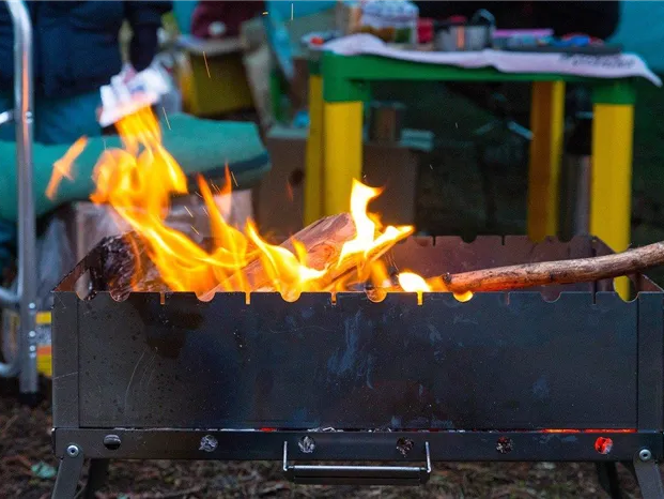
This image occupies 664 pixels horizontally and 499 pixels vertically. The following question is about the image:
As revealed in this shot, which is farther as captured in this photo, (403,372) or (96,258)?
(96,258)

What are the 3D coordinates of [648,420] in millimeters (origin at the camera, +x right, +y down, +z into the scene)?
(605, 326, 1952)

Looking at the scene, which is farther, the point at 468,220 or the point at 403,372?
the point at 468,220

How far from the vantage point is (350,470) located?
1940 millimetres

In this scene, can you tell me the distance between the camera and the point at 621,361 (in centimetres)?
194

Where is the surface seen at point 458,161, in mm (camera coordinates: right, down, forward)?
(944, -660, 7643)

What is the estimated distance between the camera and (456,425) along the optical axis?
196 cm

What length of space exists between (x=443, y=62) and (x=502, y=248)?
1.69 meters

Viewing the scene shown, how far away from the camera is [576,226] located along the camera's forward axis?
4686 millimetres

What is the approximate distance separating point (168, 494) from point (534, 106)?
3047 millimetres

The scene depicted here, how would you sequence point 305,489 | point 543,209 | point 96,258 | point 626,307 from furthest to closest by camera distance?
point 543,209, point 305,489, point 96,258, point 626,307

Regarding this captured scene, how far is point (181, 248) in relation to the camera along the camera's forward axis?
7.72 feet

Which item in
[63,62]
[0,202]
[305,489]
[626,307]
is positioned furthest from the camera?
[63,62]

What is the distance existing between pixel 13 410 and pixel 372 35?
6.74 ft

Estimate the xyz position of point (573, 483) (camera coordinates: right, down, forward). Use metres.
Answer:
(0.71, 0.69, 3.00)

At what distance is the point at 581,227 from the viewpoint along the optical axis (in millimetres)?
4608

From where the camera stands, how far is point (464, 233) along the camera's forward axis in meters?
5.73

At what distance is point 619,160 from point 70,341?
8.72 ft

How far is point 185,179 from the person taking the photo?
3679mm

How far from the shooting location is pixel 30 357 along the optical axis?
3519 mm

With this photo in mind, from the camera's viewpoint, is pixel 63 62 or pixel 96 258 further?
pixel 63 62

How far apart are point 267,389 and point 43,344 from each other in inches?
76.2

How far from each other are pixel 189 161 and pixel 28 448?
1.18m
